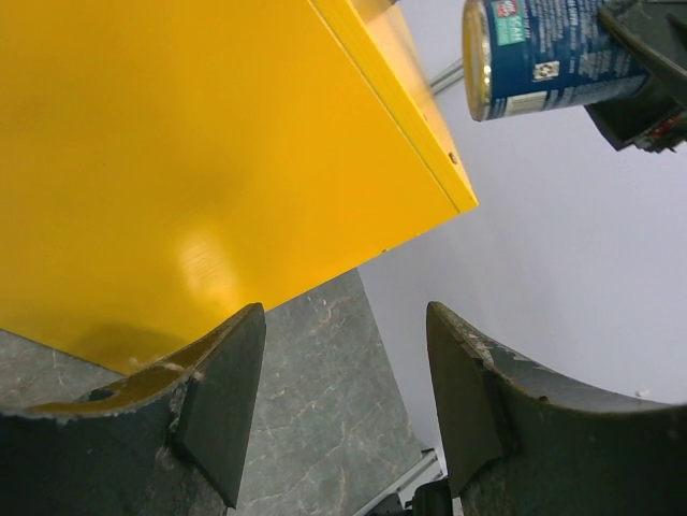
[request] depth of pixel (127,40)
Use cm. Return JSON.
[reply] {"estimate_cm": 17.0}
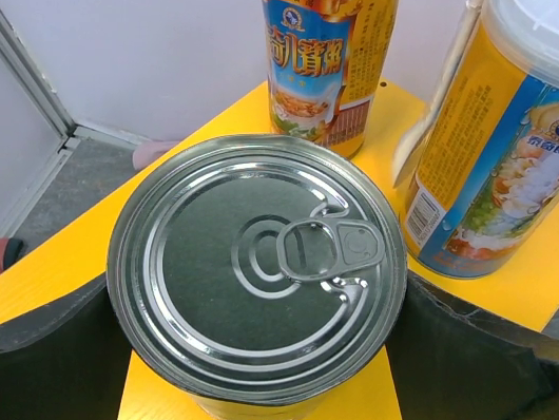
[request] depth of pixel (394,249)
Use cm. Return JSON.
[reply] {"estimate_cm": 10.5}
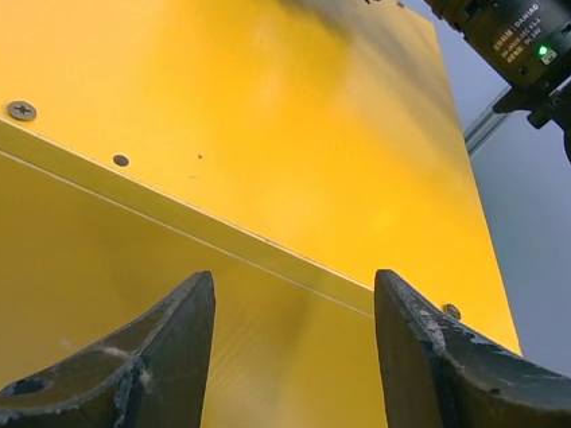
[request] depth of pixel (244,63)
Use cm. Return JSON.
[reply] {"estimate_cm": 24.8}
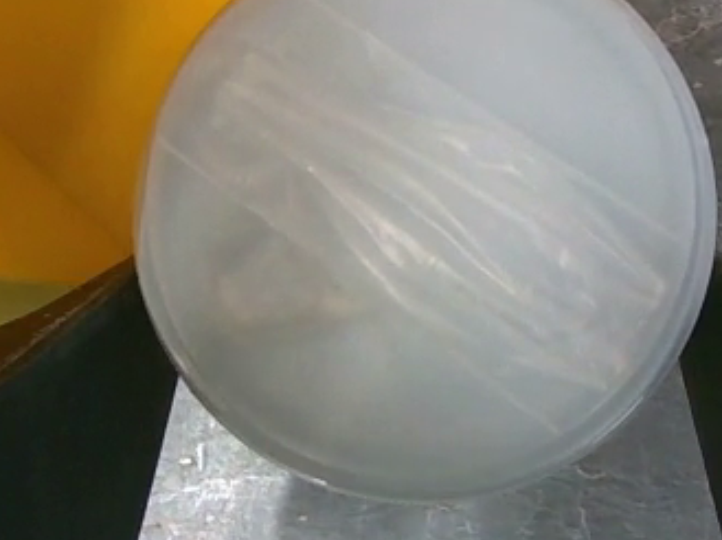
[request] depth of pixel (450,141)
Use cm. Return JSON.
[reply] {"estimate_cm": 10.4}
